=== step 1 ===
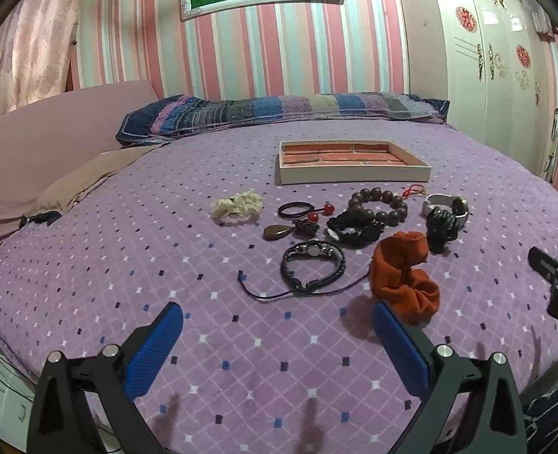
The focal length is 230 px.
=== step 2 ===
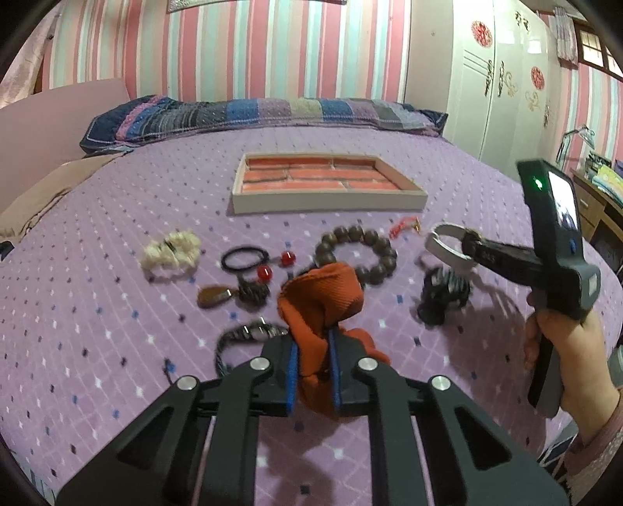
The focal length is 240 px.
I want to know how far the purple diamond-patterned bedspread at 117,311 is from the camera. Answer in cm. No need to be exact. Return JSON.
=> {"answer_cm": 18}
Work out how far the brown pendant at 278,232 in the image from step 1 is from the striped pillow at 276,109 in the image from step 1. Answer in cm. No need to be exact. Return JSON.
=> {"answer_cm": 111}
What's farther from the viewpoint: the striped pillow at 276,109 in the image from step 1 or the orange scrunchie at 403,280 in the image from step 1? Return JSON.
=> {"answer": "striped pillow"}
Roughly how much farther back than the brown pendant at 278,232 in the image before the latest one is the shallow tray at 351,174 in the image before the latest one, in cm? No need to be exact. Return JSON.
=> {"answer_cm": 13}
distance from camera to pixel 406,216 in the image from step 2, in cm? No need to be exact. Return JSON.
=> {"answer_cm": 37}
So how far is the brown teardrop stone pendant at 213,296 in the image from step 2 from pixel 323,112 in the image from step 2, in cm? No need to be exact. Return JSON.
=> {"answer_cm": 117}
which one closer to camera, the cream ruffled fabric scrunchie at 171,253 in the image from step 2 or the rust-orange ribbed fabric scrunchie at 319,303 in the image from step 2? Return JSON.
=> {"answer": "rust-orange ribbed fabric scrunchie"}
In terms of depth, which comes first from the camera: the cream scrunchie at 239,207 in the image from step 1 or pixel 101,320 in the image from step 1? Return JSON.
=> {"answer": "pixel 101,320 in the image from step 1"}
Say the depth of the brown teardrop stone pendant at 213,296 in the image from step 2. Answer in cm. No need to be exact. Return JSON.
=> {"answer_cm": 21}
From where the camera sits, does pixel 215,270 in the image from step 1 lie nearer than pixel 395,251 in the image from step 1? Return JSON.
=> {"answer": false}
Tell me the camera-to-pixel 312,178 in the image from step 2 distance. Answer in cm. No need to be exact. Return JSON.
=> {"answer_cm": 47}
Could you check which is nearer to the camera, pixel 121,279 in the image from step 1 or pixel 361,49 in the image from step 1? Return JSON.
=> {"answer": "pixel 121,279 in the image from step 1"}
